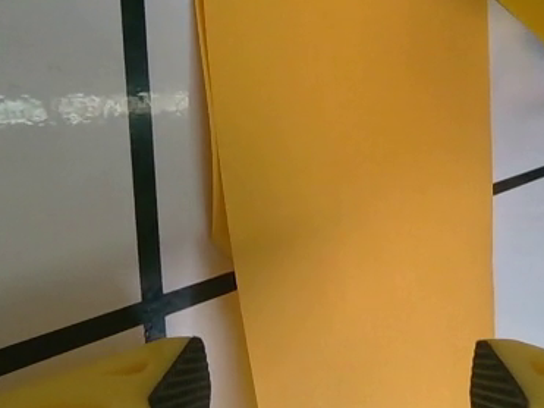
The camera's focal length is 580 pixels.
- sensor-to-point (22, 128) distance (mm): 83
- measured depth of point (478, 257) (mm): 170
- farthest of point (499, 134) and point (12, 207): point (499, 134)
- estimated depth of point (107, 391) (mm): 76
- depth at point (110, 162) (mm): 92
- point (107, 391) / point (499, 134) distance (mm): 135
